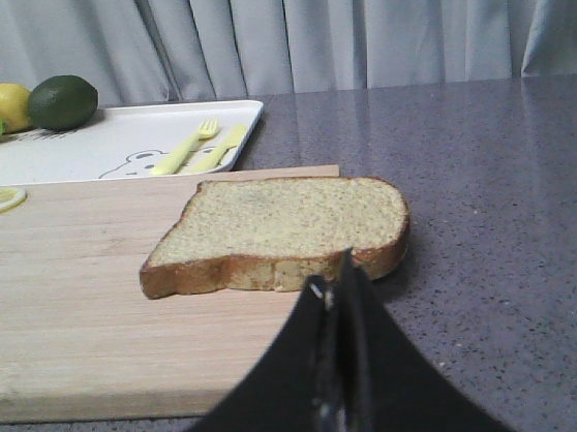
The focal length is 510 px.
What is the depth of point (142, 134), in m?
0.61
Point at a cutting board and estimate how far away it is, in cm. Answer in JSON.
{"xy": [93, 318], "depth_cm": 25.6}
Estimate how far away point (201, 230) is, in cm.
29.7
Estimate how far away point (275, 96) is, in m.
0.76
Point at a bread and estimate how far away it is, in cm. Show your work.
Position in the image: (284, 233)
Edge pixels: (159, 240), (408, 227)
Size in the image = √((408 − 159)² + (240 − 227)²) = 249 px
Physical size ≈ 14.0 cm
Depth = focal length × physical size ÷ size in the image = 510 × 14.0 ÷ 249 = 28.7 cm
